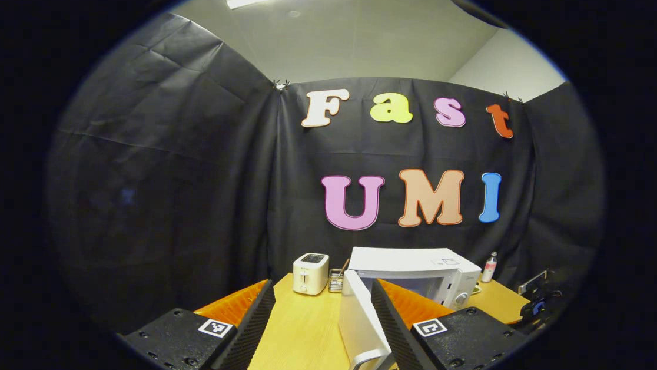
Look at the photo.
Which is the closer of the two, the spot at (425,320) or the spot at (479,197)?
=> the spot at (425,320)
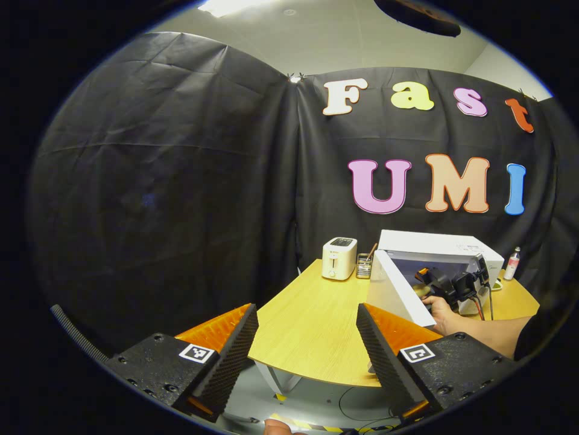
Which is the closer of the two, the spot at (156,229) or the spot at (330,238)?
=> the spot at (156,229)
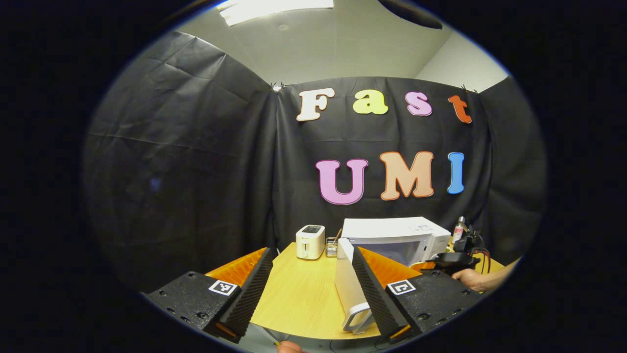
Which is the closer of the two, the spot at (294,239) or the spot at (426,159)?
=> the spot at (426,159)
